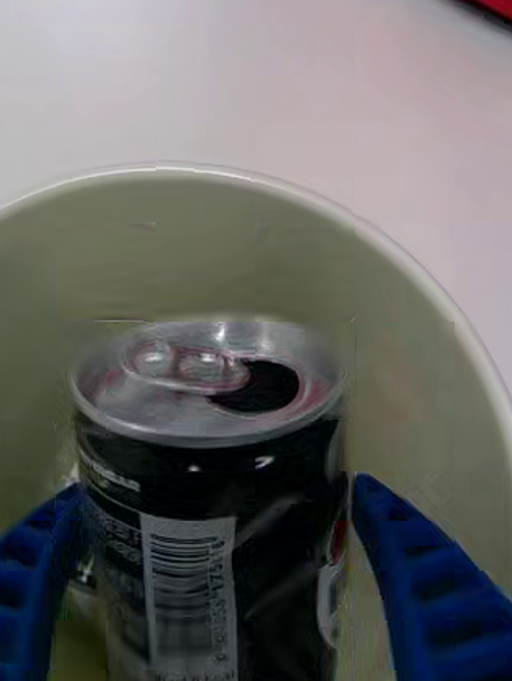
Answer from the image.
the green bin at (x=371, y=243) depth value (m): 0.193
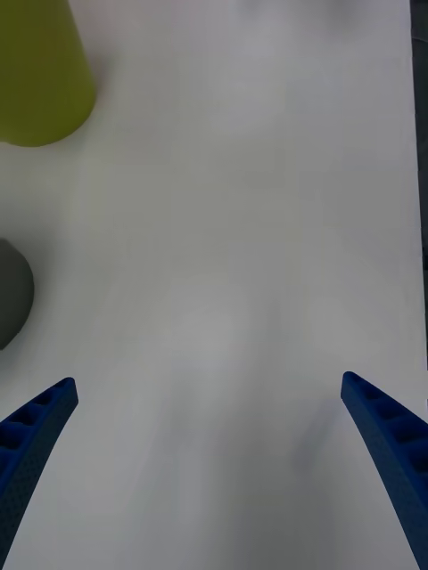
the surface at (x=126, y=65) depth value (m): 0.500
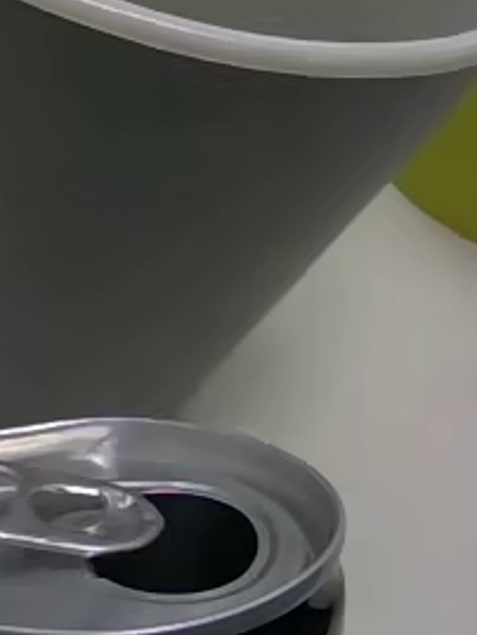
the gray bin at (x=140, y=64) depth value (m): 0.170
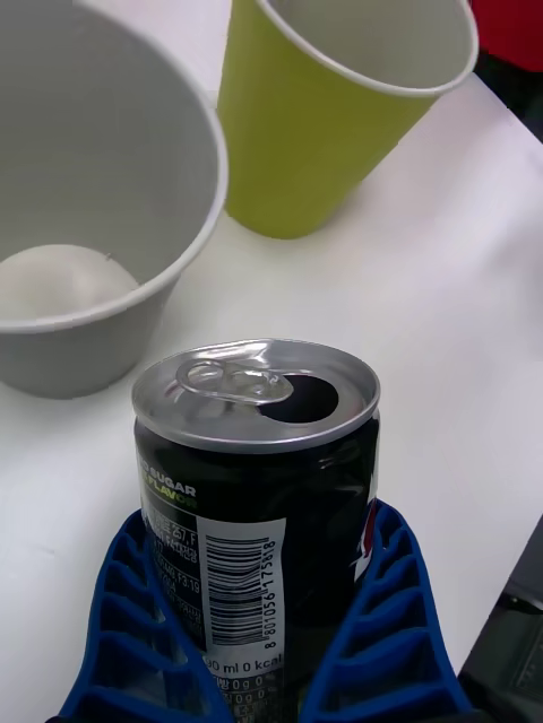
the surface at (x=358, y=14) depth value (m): 0.425
